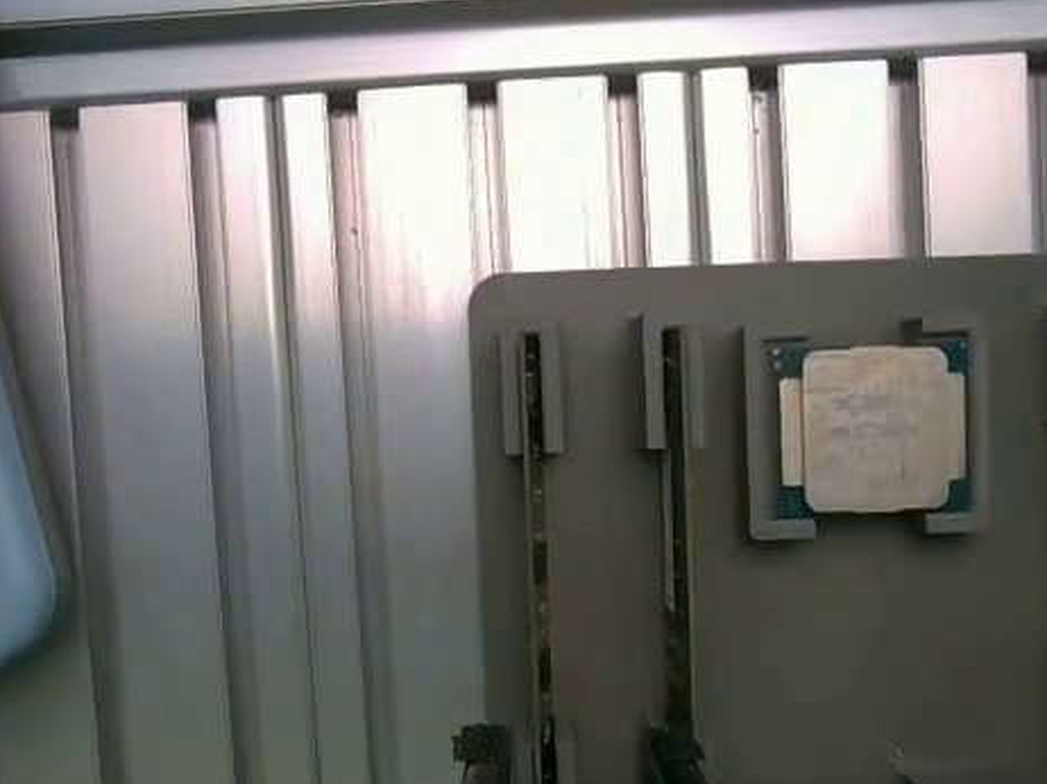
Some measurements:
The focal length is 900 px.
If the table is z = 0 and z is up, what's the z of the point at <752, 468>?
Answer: 1.8 centimeters
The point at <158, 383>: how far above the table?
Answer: 0.0 centimeters
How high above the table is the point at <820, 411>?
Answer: 2.1 centimeters
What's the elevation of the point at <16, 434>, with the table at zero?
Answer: 2.7 centimeters
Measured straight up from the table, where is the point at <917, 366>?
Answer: 2.1 centimeters
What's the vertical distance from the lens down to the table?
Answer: 25.5 centimeters
